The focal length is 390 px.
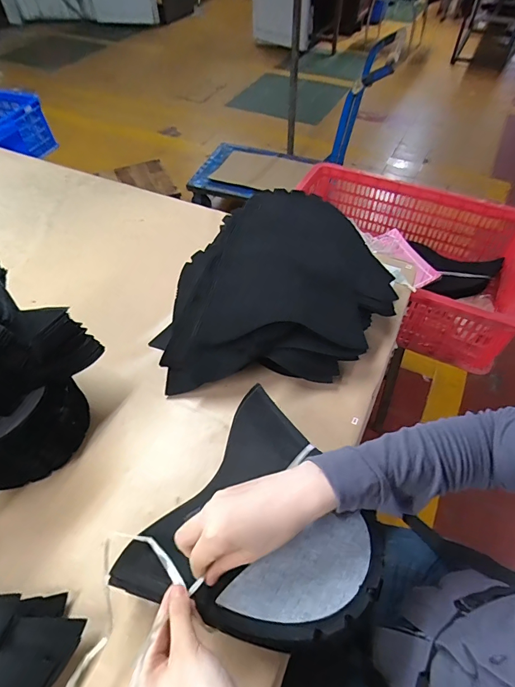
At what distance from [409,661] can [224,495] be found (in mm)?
261

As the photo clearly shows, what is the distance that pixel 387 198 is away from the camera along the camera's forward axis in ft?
3.667

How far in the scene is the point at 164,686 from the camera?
29.9cm

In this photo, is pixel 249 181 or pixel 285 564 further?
pixel 249 181

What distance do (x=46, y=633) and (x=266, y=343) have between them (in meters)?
0.408

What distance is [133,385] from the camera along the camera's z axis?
0.609 m

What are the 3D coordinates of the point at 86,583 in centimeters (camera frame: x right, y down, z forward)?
(-19.8, 27.9, 45.4)

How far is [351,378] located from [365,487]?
0.268 m

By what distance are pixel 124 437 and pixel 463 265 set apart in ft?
3.161

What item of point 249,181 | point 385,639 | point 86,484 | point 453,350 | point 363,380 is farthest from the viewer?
point 249,181

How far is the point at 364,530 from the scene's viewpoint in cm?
39.2

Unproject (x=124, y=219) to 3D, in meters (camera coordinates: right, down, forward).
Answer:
(-0.288, -0.268, 0.842)

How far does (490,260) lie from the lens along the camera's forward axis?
3.586ft

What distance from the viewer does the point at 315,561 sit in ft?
1.253

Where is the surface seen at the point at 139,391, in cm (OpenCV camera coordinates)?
(-18.3, 7.4, 60.3)

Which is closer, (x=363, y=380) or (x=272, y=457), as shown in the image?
(x=272, y=457)

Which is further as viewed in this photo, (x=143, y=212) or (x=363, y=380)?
(x=143, y=212)

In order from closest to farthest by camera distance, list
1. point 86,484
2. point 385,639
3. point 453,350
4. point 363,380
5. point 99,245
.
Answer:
point 385,639 → point 86,484 → point 363,380 → point 99,245 → point 453,350

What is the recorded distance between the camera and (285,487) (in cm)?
35.4

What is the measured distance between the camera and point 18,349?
0.420 metres

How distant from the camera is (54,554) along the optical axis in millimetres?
475

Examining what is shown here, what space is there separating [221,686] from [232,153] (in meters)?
2.308

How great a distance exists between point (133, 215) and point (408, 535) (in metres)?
0.805
